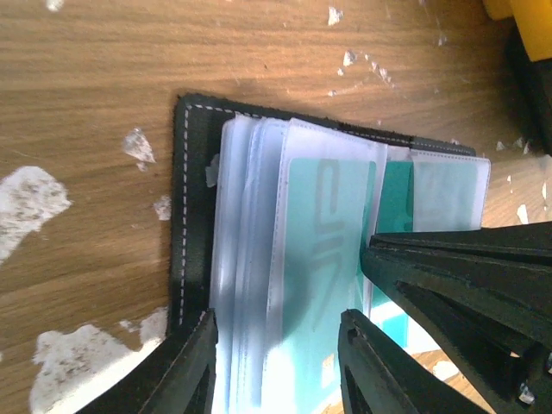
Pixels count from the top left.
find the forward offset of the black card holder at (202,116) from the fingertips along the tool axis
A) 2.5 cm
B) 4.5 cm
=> A) 2.5 cm
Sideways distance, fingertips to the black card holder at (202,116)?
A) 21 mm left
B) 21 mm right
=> A) 21 mm left
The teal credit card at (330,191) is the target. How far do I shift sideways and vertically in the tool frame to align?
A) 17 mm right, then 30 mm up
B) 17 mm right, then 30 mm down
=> A) 17 mm right, then 30 mm up
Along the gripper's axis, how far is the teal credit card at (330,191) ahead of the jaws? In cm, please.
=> 3.0 cm
